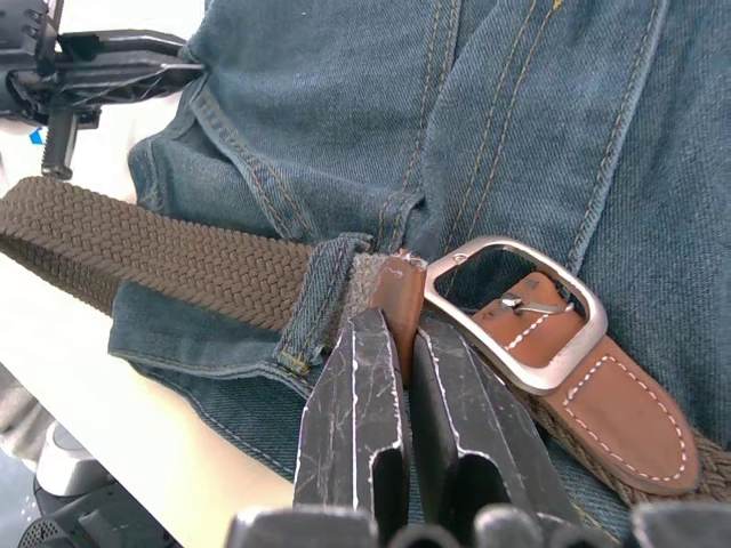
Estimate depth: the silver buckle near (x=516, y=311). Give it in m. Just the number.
0.11
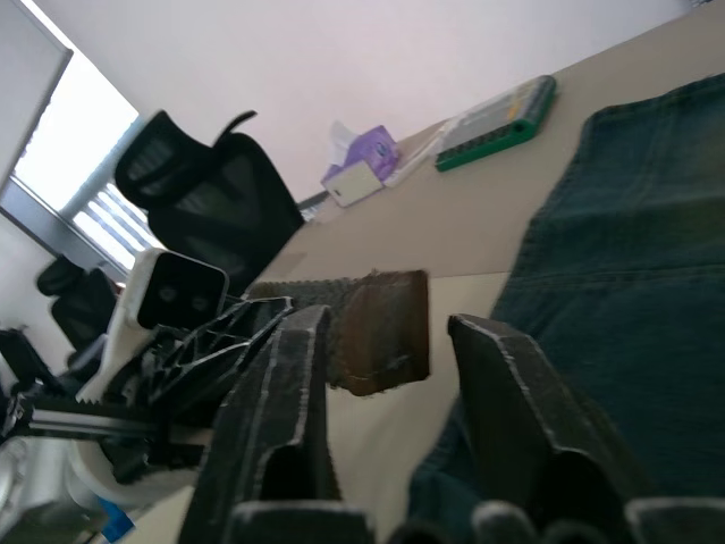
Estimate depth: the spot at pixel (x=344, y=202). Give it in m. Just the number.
0.75
